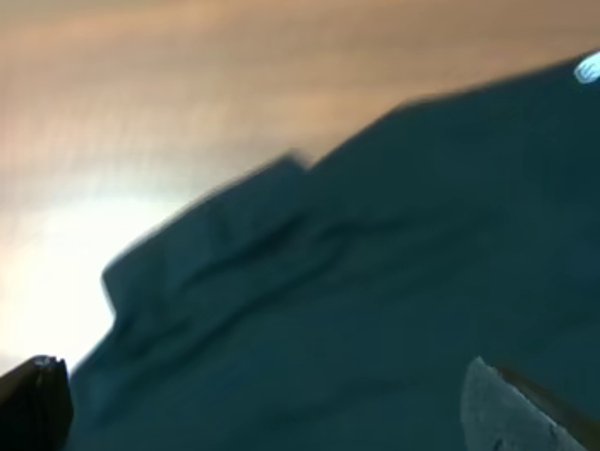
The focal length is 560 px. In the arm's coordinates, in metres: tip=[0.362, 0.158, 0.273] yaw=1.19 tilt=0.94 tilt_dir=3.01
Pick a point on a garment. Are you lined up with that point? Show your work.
Garment: pixel (451, 247)
Where the gripper would land if lowered vertically: (416, 442)
Offset right in the picture ≈ 0.037 m
Offset up in the picture ≈ 0.122 m
Picture right, in the arm's axes = (cos(yaw), sin(yaw)) = (cos(1.19), sin(1.19)) = (0.372, 0.928)
Picture up, in the arm's axes = (-sin(yaw), cos(yaw)) = (-0.928, 0.372)
Move = offset right × picture right + offset up × picture up = 0.037 × (0.372, 0.928) + 0.122 × (-0.928, 0.372) = (-0.099, 0.080) m
New position = tip + move = (0.362, 0.158) + (-0.099, 0.080) = (0.263, 0.238) m
Length of the move = √((-0.099)² + 0.080²) = 0.127 m
Lined up (within 0.02 m)? 0.127 ≥ 0.02, so no
